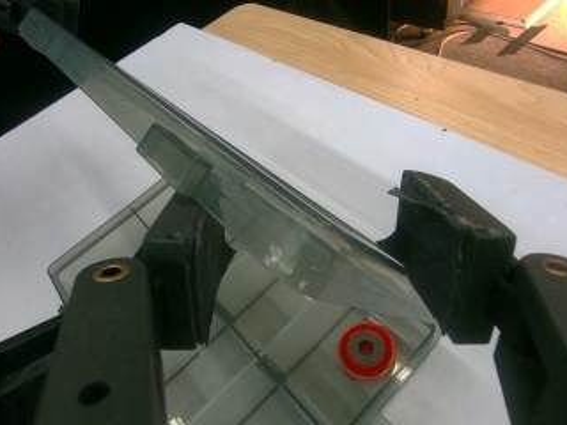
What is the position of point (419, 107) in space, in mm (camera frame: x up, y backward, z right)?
(93, -340, 120)

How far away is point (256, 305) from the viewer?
0.237 metres

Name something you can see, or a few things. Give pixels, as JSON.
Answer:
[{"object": "red ring", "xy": [367, 351]}]

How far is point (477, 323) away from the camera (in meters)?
0.079

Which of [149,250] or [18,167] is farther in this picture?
[18,167]

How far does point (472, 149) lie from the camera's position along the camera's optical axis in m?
0.269

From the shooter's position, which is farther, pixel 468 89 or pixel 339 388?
pixel 468 89

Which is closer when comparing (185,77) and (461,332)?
(461,332)

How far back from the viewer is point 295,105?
35.0 cm

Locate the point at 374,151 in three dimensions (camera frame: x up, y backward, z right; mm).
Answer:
(46, -291, 69)

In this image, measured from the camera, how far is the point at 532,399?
6.4 cm

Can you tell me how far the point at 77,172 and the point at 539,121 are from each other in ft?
1.331

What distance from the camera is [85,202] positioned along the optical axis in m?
0.338

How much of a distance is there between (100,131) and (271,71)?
0.625 ft

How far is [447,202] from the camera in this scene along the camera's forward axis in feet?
0.283

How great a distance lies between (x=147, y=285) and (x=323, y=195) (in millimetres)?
217

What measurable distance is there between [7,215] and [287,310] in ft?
0.962

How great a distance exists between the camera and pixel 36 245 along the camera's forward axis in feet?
1.054
